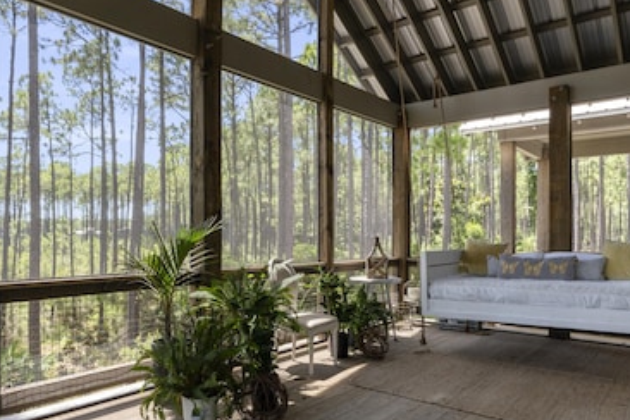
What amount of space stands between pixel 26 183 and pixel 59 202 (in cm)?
25

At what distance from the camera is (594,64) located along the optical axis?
6.43 metres

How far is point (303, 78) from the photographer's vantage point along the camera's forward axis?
588 cm

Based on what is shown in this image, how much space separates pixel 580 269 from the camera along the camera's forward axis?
501 cm

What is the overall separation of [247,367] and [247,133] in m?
2.73

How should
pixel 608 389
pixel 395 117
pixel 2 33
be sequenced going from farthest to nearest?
1. pixel 395 117
2. pixel 608 389
3. pixel 2 33

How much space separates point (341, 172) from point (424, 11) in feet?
7.73

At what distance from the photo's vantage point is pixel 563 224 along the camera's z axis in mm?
6200

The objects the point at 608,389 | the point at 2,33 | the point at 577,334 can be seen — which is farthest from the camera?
the point at 577,334

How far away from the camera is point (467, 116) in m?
7.20

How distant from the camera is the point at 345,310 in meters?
4.99

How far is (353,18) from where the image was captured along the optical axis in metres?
6.87

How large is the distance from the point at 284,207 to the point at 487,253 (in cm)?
238

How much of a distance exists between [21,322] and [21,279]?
0.29 meters

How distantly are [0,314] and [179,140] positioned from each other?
2.05 m

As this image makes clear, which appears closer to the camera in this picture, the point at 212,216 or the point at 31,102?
the point at 31,102

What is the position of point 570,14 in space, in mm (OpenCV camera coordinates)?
(2864, -2180, 5889)

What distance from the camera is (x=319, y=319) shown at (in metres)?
4.55

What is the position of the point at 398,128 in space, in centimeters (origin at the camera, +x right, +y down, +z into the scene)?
(121, -118, 748)

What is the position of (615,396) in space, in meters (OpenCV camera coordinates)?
(2.28, 1.43, 3.79)

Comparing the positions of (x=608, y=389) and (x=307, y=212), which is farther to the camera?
(x=307, y=212)

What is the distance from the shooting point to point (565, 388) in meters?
3.99
